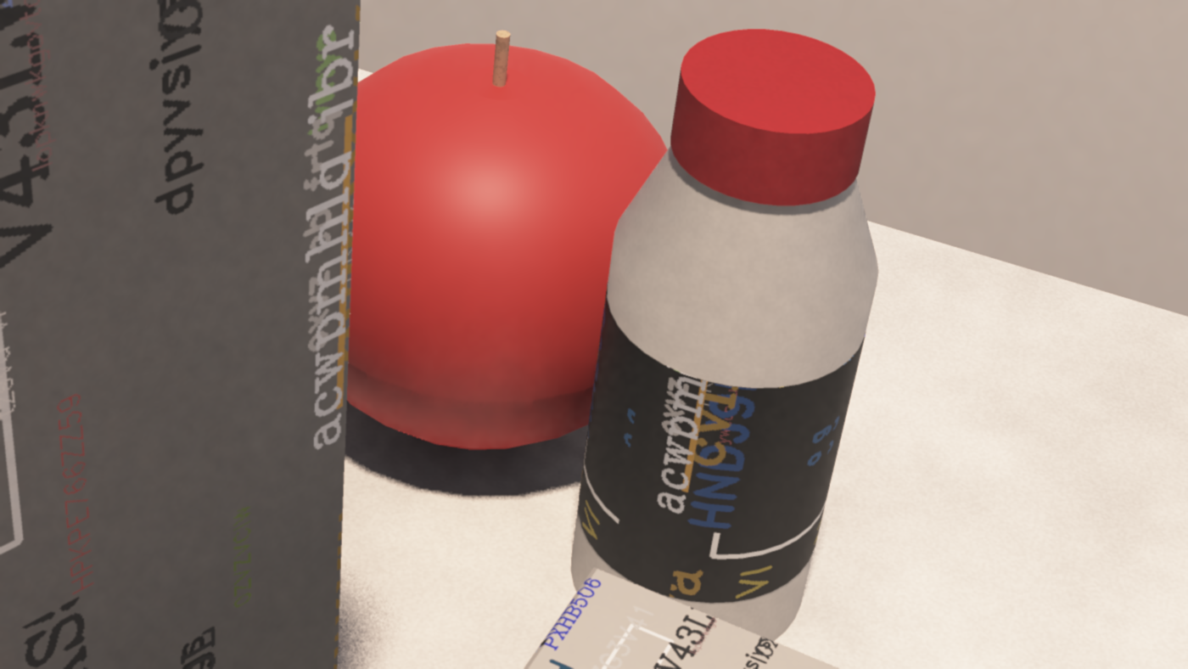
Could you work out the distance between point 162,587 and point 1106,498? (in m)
0.215
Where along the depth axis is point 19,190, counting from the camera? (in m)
0.207
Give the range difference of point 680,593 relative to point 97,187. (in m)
0.135
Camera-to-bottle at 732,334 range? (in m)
0.314
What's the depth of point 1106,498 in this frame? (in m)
0.405
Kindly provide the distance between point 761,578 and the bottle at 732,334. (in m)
0.056
